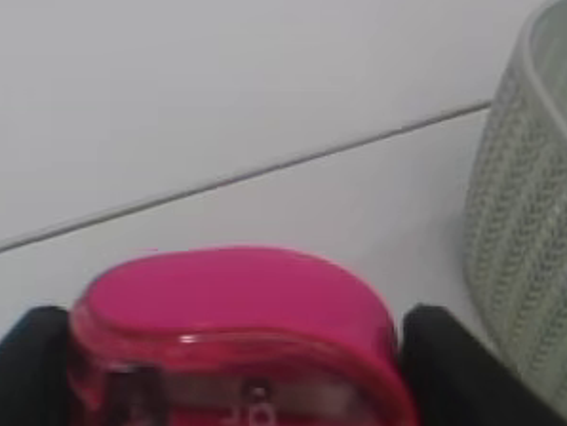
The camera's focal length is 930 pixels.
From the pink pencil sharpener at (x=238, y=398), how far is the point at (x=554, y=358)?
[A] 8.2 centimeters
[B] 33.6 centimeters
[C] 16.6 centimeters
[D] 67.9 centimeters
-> [C] 16.6 centimeters
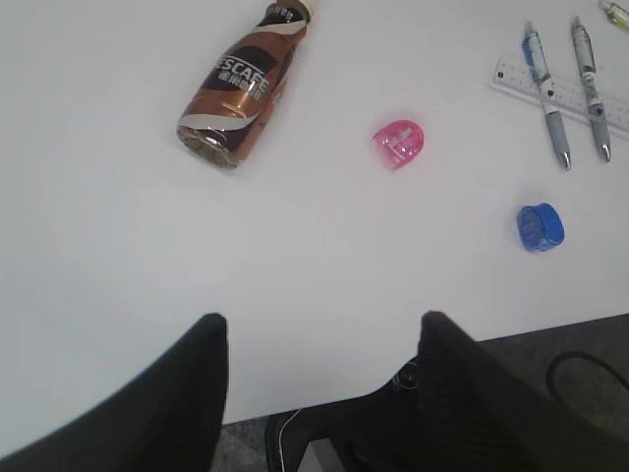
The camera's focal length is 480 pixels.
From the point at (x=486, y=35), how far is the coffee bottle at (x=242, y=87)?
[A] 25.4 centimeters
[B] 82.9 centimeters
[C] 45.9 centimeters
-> [A] 25.4 centimeters
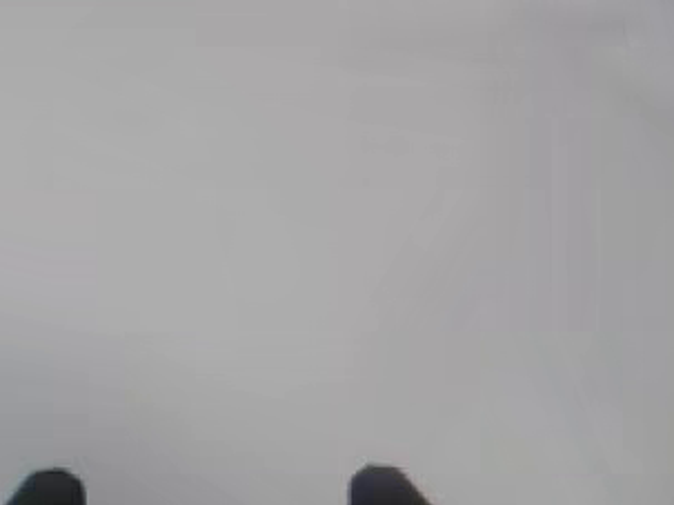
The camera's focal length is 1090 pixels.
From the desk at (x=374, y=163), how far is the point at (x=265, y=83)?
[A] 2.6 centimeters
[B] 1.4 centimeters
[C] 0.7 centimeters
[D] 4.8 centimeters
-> [D] 4.8 centimeters
